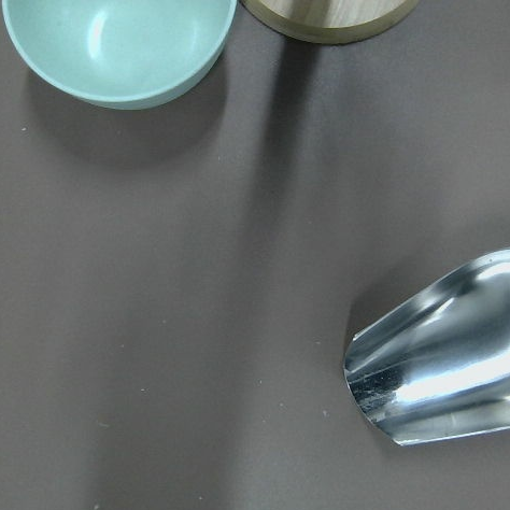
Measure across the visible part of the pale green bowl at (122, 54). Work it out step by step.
Real size ≈ 11.2 cm
Edge pixels: (20, 54), (218, 54)
Apparent size = 218 − 20 = 198 px
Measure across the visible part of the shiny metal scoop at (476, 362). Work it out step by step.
Real size ≈ 9.8 cm
Edge pixels: (460, 268), (489, 431)
Apparent size = √((489 − 460)² + (431 − 268)²) = 166 px
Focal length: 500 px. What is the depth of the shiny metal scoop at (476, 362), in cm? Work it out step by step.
Distance = focal length × real size / apparent size = 500 × 9.8 / 166 = 29.5 cm
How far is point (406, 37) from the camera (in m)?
0.34
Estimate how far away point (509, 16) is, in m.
0.34
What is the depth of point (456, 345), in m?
0.30
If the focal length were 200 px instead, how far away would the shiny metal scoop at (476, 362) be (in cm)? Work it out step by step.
Distance = focal length × real size / apparent size = 200 × 9.8 / 166 = 11.8 cm
